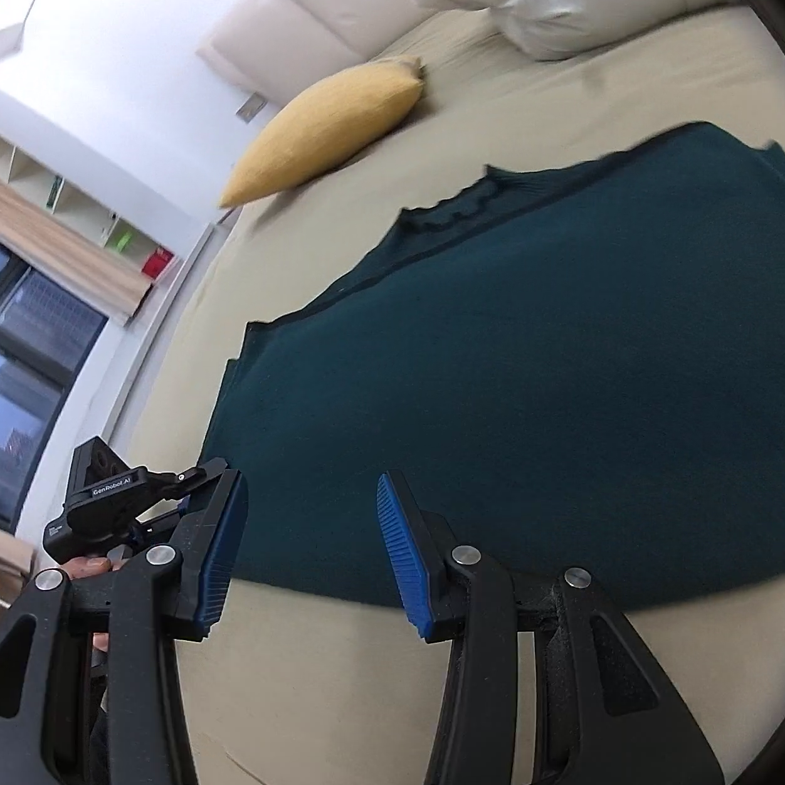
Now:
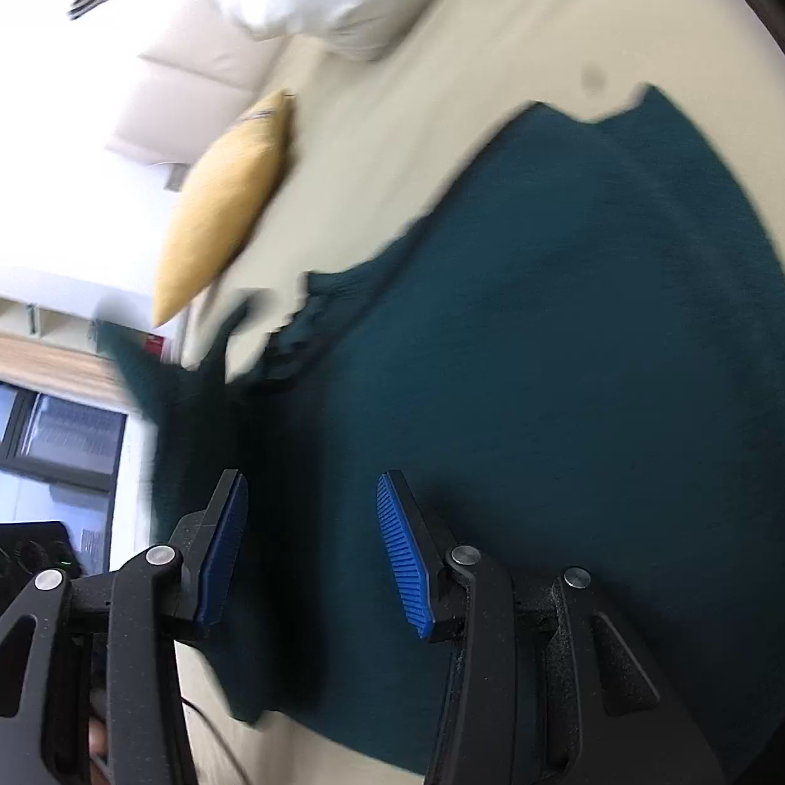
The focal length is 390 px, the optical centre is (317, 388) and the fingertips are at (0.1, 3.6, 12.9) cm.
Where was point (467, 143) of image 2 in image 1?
[645, 132]
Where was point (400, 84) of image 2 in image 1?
[577, 81]
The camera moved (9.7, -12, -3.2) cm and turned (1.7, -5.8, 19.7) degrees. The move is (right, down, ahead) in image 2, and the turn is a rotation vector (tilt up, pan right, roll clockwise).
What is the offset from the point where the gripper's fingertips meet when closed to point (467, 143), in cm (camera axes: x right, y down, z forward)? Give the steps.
Same point in image 1: (645, 132)
Lens distortion: too large to triangulate
Estimated depth: about 14.1 cm
Right of the camera: about 6.8 cm
Down from the camera: about -11.0 cm
From the fingertips = (right, down, depth) - fingertips = (6.8, -11.0, 14.1) - (0.1, 3.6, 12.9) = (6.7, -14.6, 1.2) cm
Between the fingers? no
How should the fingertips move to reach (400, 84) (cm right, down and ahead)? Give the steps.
Same point in image 1: (577, 81)
Lens distortion: too large to triangulate
Estimated depth: about 20.6 cm
Right of the camera: about 5.8 cm
Down from the camera: about -21.2 cm
From the fingertips = (right, down, depth) - fingertips = (5.8, -21.2, 20.6) - (0.1, 3.6, 12.9) = (5.7, -24.8, 7.7) cm
Between the fingers? no
